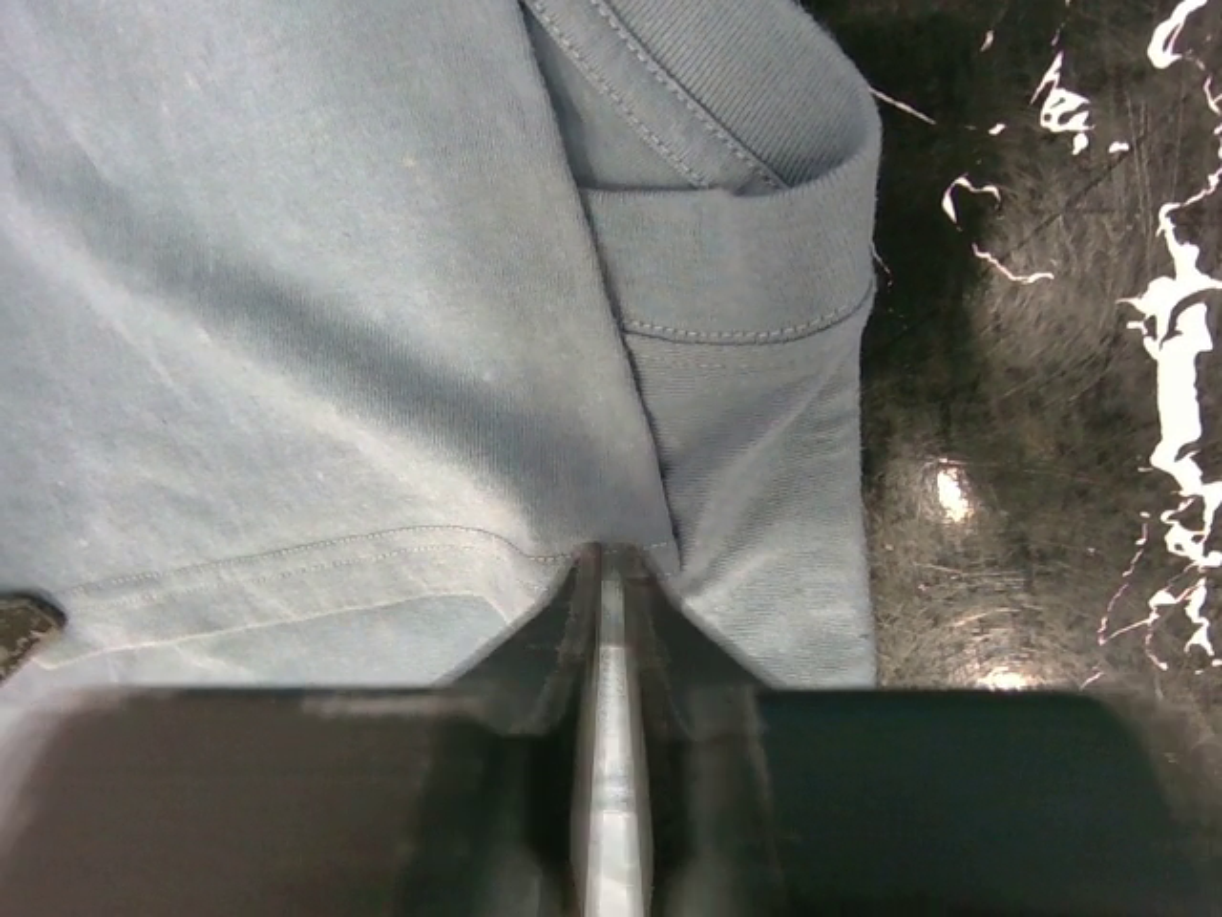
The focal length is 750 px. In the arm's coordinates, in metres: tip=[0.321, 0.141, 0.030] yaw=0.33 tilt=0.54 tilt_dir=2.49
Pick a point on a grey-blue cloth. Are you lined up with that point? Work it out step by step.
Grey-blue cloth: pixel (401, 300)
Spot straight below the gripper: (630, 531)
Error right in the image: about -0.050 m
Error up in the image: about 0.047 m
Image right, in the arm's axes = (cos(yaw), sin(yaw)) = (cos(0.33), sin(0.33)) = (0.946, 0.324)
Image up, in the arm's axes = (-sin(yaw), cos(yaw)) = (-0.324, 0.946)
Move = error right * image right + error up * image up = -0.050 * (0.946, 0.324) + 0.047 * (-0.324, 0.946) = (-0.063, 0.028) m
Target = tip + move = (0.321, 0.141) + (-0.063, 0.028) = (0.258, 0.169) m
Length of the move = sqrt((-0.063)^2 + 0.028^2) = 0.069 m
Lined up (within 0.02 m)? 0.069 >= 0.02, so no
